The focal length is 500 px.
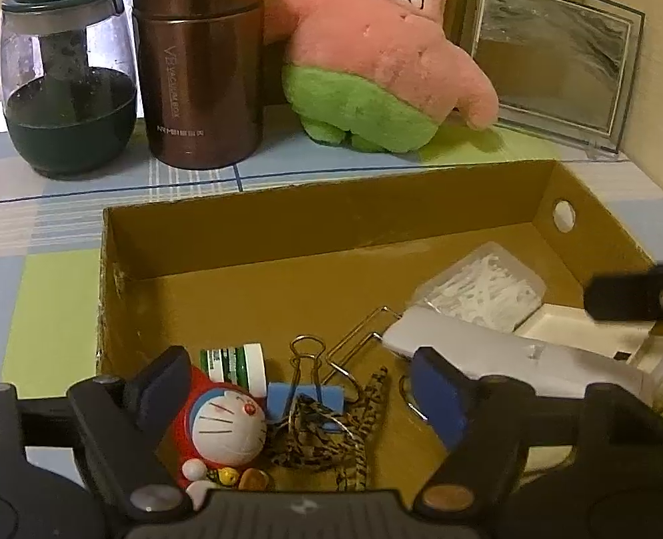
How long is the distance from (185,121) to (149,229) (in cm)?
13.8

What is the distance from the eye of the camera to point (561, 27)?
0.459 m

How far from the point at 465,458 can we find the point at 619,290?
12.8 centimetres

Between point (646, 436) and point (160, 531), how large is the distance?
83 mm

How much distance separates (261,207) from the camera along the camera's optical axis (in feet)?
1.012

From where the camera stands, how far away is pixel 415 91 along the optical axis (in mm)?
397

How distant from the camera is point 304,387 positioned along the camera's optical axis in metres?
0.251

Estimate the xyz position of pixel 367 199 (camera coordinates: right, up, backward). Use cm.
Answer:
(2.4, 4.7, -33.0)

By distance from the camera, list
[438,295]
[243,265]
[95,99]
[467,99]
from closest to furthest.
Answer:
1. [438,295]
2. [243,265]
3. [95,99]
4. [467,99]

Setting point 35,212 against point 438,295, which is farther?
point 35,212

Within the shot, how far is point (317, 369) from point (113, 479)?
8.67 inches

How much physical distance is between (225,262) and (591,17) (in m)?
0.468

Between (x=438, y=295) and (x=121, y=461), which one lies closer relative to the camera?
(x=121, y=461)

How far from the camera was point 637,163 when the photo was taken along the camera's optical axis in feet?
1.693

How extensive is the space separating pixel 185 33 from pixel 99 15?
74 mm

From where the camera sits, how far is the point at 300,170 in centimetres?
43.0

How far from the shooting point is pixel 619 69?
462 millimetres

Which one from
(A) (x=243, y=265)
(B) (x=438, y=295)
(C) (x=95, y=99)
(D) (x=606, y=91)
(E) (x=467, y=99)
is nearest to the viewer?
(B) (x=438, y=295)

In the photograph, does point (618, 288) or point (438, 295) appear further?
point (438, 295)

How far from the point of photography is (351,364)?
0.290m

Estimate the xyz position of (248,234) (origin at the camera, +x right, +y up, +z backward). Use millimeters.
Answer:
(-54, 23, -319)

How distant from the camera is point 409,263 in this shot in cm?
35.5

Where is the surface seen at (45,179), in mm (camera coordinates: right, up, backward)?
(-253, 77, -385)
